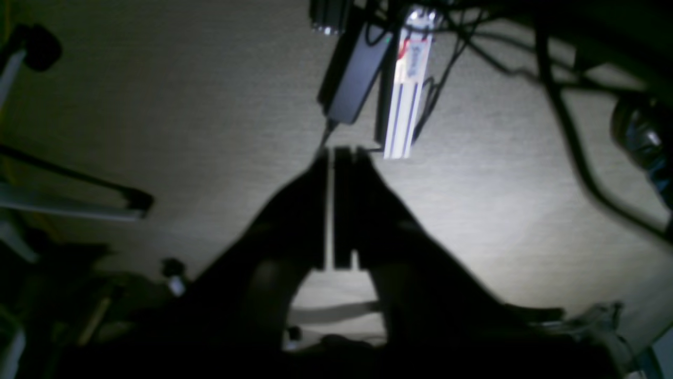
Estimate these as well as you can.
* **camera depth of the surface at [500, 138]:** 68.5 cm
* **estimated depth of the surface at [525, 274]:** 104.6 cm
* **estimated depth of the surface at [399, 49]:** 54.0 cm
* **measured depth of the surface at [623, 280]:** 109.3 cm
